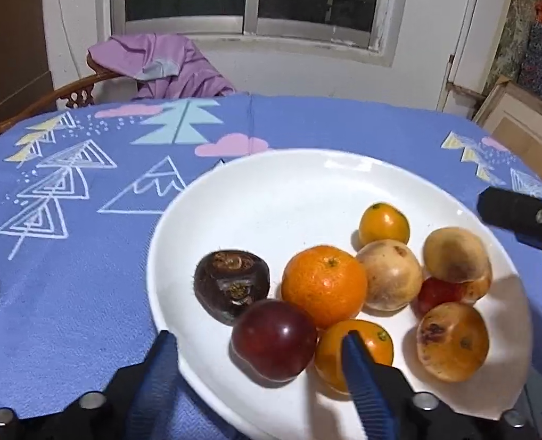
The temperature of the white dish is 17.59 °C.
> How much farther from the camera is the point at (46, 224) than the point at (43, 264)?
1.3 inches
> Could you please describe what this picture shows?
A white dish holding several round fruits in orange, dark red, brown and yellowish tones sits on a blue patterned tablecloth, with dark gripper parts at the edge of the view and a window behind.
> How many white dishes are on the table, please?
There is one white dish on the table.
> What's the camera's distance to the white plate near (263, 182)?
10.4 inches
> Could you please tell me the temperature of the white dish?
The temperature of the white dish is 17.59 °C.
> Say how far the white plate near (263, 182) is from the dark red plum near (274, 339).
6.1 inches
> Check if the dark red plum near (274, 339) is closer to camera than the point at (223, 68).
Yes
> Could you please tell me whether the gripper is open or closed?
The gripper appears to be open.
